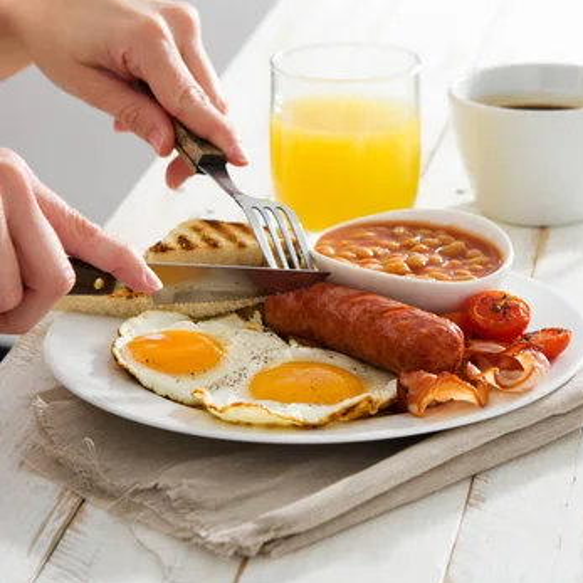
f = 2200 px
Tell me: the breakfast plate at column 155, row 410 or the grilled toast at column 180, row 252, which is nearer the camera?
the breakfast plate
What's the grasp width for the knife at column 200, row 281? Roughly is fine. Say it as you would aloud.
nineteen millimetres
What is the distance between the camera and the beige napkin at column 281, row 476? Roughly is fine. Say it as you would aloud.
one thousand eight millimetres
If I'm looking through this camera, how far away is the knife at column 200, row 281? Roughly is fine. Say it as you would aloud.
one thousand one hundred twenty-three millimetres
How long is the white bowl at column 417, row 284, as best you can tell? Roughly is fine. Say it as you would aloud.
ninety-nine millimetres
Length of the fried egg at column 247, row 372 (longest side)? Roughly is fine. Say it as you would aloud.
one hundred thirty-seven millimetres
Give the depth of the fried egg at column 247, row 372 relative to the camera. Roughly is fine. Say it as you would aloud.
one thousand sixty-one millimetres
